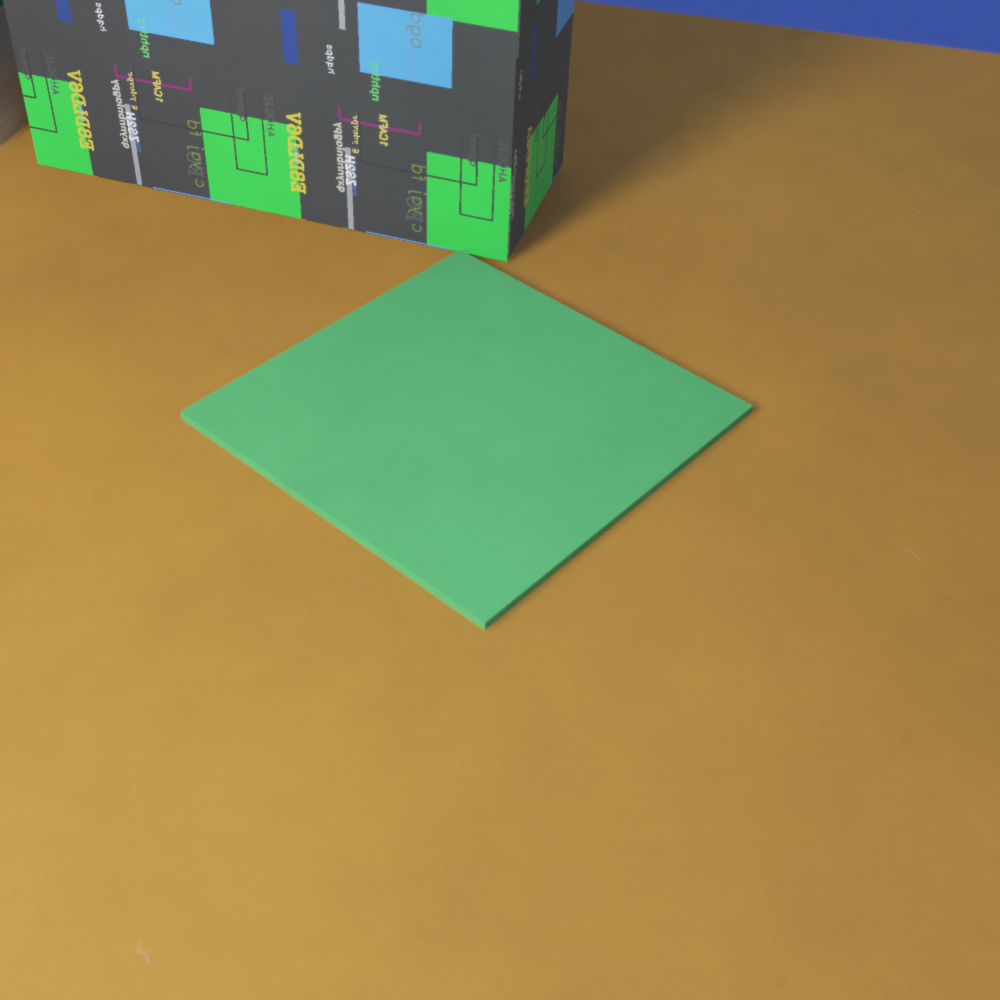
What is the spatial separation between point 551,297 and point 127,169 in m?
0.144

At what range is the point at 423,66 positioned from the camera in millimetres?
384

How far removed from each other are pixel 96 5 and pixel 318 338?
121 millimetres

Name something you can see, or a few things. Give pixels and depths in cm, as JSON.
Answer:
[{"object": "tile", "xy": [469, 430], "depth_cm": 35.8}]

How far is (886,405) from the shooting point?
1.233 feet

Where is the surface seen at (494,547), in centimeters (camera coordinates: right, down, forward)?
(-0.1, 1.1, 32.8)

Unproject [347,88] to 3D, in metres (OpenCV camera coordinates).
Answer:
(-0.043, -0.117, 0.396)

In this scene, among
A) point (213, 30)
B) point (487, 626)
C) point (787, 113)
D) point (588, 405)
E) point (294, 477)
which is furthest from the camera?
point (787, 113)

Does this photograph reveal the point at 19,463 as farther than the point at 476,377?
No

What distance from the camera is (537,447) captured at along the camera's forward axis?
1.162 ft

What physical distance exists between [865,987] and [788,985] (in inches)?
0.55

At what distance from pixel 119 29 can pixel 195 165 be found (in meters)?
0.045

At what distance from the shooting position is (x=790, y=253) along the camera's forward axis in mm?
428

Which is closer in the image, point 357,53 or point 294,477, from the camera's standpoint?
point 294,477

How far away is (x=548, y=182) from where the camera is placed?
44.7cm

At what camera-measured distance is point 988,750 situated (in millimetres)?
293

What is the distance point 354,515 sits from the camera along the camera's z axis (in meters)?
0.334

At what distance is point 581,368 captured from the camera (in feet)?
1.242
